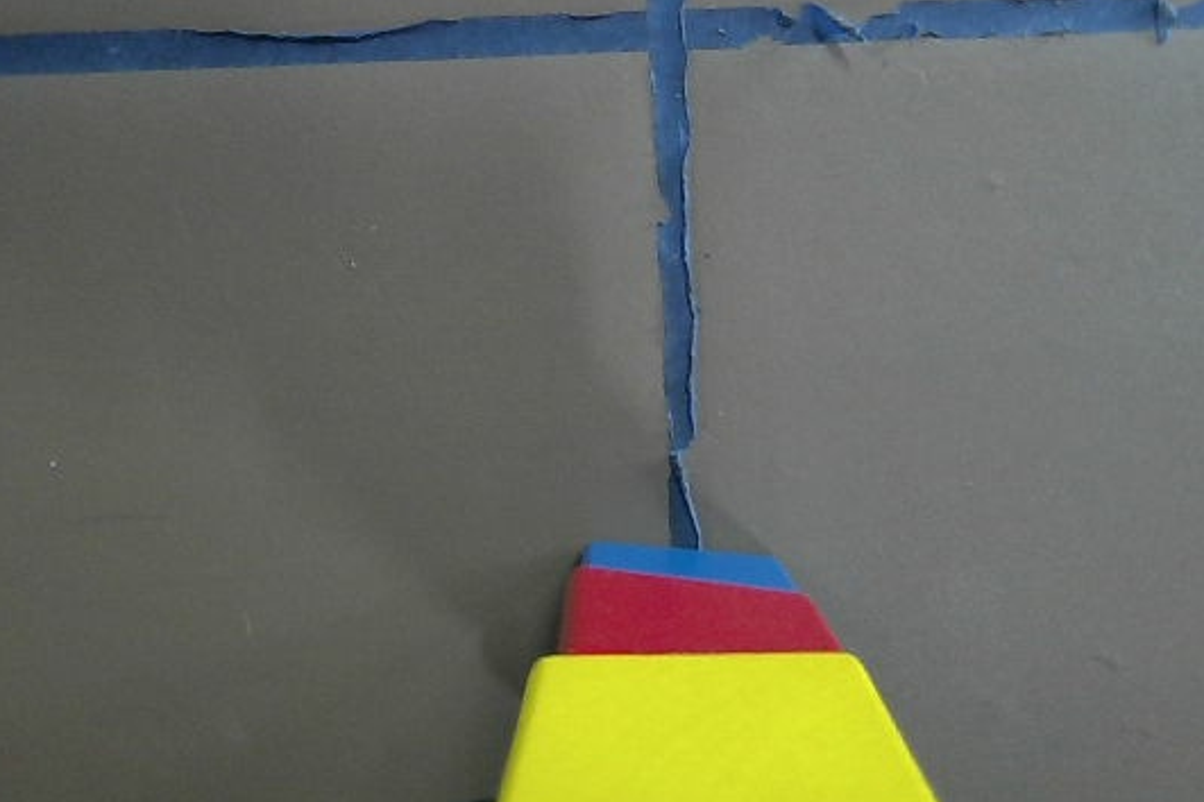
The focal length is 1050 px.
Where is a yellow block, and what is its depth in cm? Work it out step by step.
Pixel: (660, 737)
Edge pixels: (515, 739), (901, 739)
Size in pixels = 901 − 515 = 386 px
Actual size ≈ 5.4 cm
Depth = focal length × actual size / size in pixels = 1050 × 5.4 / 386 = 14.7 cm
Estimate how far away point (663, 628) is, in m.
0.22
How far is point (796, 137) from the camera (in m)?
0.27
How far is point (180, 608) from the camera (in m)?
0.26
